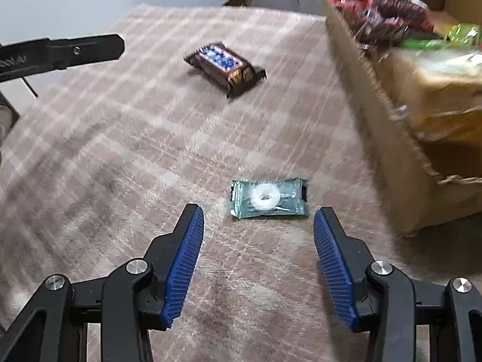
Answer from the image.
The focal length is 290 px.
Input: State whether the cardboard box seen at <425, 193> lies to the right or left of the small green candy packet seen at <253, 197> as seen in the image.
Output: right
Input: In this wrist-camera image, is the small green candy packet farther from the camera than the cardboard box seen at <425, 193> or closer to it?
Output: farther
